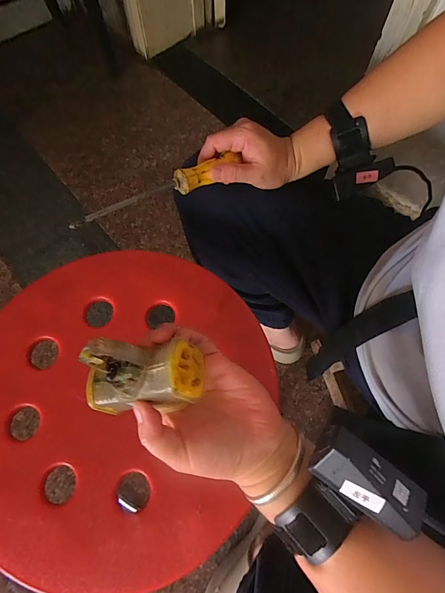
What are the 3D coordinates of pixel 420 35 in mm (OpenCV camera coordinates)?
(186, -244, 318)

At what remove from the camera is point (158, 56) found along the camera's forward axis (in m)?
1.145

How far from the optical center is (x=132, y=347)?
0.750ft

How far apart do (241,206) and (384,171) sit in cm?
17.1

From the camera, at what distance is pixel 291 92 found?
1.070m

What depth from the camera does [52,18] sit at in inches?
45.93

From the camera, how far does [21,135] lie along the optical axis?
3.335 feet

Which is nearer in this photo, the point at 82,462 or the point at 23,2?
the point at 82,462

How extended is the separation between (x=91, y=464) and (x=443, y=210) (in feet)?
1.112

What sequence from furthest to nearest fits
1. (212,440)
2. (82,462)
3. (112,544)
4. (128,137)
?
(128,137), (82,462), (112,544), (212,440)

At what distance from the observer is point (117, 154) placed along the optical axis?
3.275 feet

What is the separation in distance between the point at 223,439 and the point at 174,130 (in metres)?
1.022

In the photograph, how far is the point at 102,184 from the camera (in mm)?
958

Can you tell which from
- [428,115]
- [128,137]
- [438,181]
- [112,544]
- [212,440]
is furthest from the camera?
[128,137]

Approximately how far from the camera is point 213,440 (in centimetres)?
23.7

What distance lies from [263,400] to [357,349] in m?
0.166

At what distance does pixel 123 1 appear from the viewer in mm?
1019

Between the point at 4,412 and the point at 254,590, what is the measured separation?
0.277 m

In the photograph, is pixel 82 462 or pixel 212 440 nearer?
pixel 212 440

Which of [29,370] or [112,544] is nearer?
[112,544]

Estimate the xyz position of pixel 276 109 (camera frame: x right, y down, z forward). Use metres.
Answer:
(0.175, -0.609, 1.107)

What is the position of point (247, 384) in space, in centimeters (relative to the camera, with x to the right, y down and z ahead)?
(1.9, 6.7, 25.9)

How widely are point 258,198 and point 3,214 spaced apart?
2.754 feet
